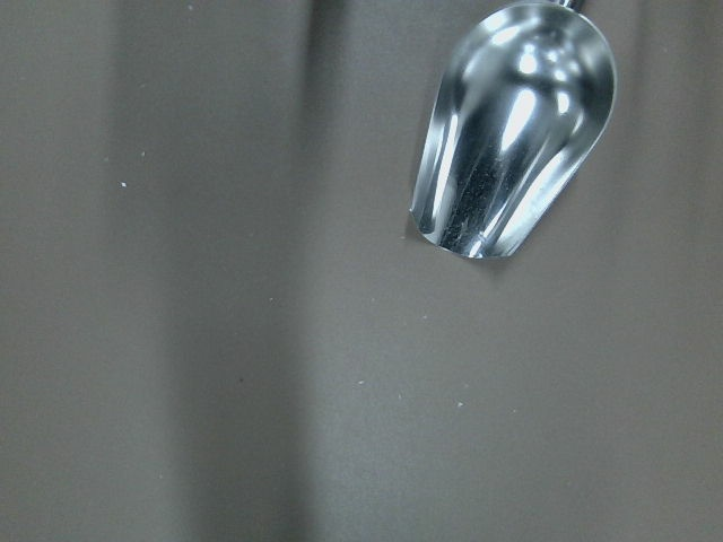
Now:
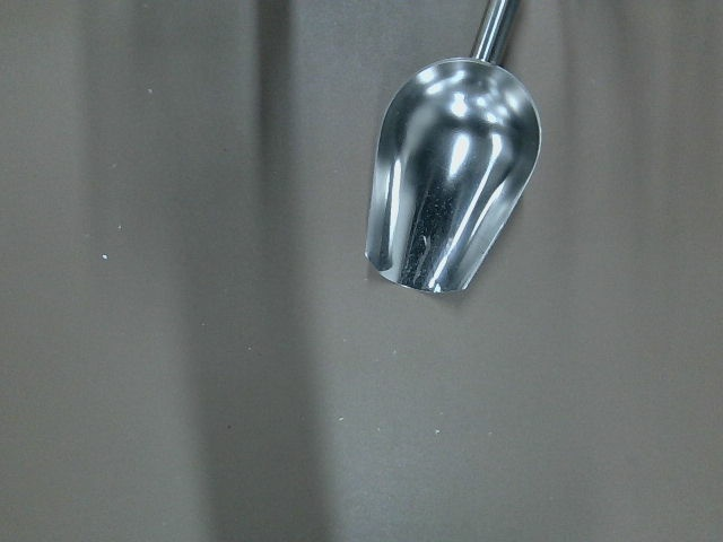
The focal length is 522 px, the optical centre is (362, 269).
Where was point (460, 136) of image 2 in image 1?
[523, 92]
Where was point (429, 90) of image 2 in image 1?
[497, 39]
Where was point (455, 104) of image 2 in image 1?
[524, 57]
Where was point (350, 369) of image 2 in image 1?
[376, 331]
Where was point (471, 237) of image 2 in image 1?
[522, 202]
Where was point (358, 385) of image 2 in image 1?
[382, 349]
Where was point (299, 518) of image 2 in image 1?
[306, 482]
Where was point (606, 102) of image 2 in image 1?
[675, 76]
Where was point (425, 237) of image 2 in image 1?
[471, 198]
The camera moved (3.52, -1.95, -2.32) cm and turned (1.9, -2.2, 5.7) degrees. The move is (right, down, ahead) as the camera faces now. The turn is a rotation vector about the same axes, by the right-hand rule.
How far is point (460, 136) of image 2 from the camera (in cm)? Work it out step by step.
Same point in image 1: (523, 92)
Lens distortion: small
Corrected for the turn = (523, 92) rotated by (-1.9, 2.2, -5.7) degrees = (526, 93)
Parallax in x = 526 − 460 = 66 px
Pixels from centre = 526 − 362 = 164 px
Depth = (focal length × move right − pixels from centre × move ahead) ÷ parallax = (522 × 3.52 − 164 × (-2.32)) ÷ 66 = (1837.44 − (-380.48)) ÷ 66 = 2217.92 ÷ 66 = 33.6 cm
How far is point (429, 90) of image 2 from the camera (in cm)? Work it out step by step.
Same point in image 1: (497, 39)
Lens distortion: small
Corrected for the turn = (497, 39) rotated by (-1.9, 2.2, -5.7) degrees = (494, 44)
Parallax in x = 494 − 429 = 65 px
Pixels from centre = 494 − 362 = 132 px
Depth = (focal length × move right − pixels from centre × move ahead) ÷ parallax = (522 × 3.52 − 132 × (-2.32)) ÷ 65 = (1837.44 − (-306.24)) ÷ 65 = 2143.68 ÷ 65 = 33.0 cm
